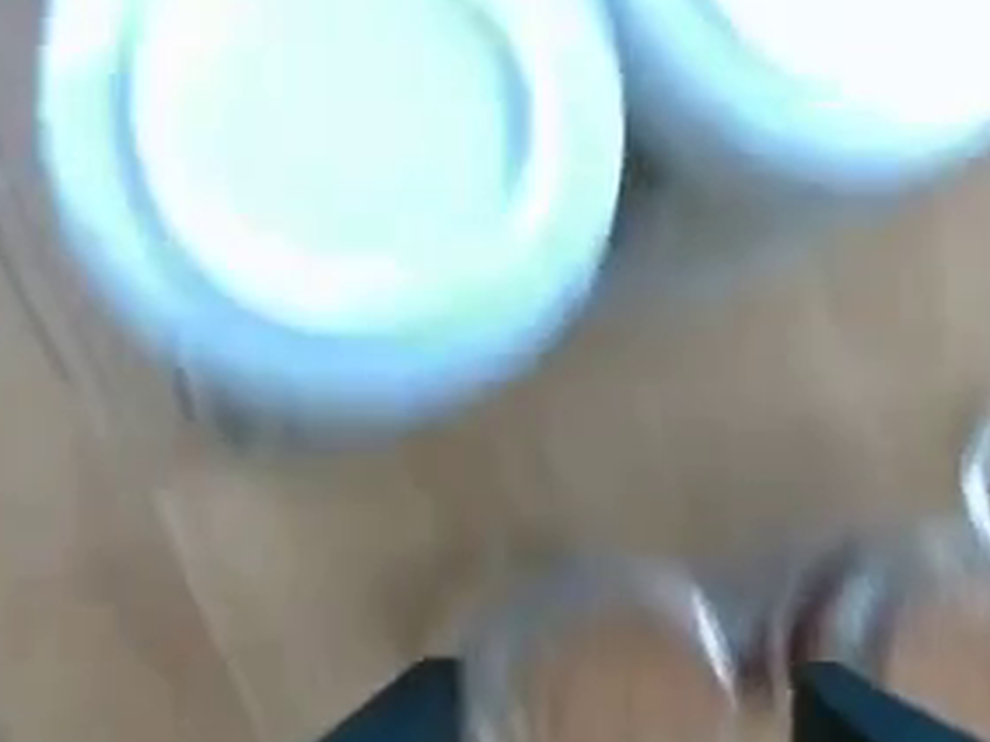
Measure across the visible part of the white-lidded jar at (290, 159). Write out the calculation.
True size ~ 4.3 cm
Endpoints: (43, 159), (620, 159)
Apparent size = 620 - 43 = 577 px
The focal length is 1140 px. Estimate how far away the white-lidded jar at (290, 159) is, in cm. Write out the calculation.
Depth = focal length * true size / apparent size = 1140 * 4.3 / 577 = 8.5 cm
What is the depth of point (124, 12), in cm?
7.9
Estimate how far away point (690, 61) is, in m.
0.10
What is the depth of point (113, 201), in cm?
7.9
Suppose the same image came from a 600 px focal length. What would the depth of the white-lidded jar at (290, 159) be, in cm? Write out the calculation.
Depth = focal length * true size / apparent size = 600 * 4.3 / 577 = 4.5 cm
